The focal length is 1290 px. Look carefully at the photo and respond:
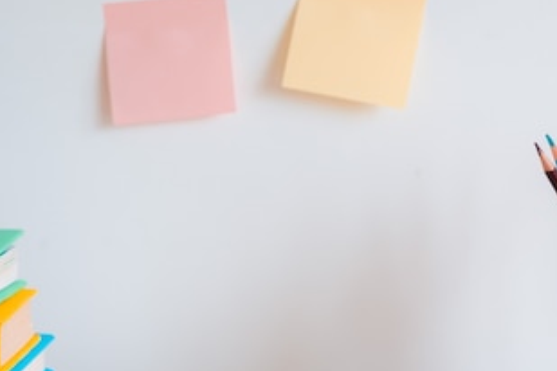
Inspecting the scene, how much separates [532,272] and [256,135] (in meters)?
0.28

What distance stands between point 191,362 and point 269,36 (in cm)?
31

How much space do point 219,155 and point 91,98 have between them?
0.42 ft

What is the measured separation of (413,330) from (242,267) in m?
0.17

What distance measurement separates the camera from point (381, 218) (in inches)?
46.3

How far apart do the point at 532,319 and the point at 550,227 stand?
0.28 ft

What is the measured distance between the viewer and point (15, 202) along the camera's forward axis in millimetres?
1214

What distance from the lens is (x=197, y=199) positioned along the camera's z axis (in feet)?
3.92

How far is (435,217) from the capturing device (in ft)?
3.84

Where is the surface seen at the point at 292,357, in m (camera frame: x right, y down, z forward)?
(0.01, 0.16, 1.20)

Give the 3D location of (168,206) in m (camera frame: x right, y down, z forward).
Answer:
(-0.10, 0.02, 1.20)

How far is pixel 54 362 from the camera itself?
4.02 ft

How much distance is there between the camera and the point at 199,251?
1199mm

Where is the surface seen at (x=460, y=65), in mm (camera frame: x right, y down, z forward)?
(164, -108, 1159)

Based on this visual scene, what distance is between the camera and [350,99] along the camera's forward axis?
3.82 ft

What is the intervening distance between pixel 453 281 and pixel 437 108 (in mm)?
158

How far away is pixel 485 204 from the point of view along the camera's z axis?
1.16m

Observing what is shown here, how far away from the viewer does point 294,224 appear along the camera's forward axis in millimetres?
1187
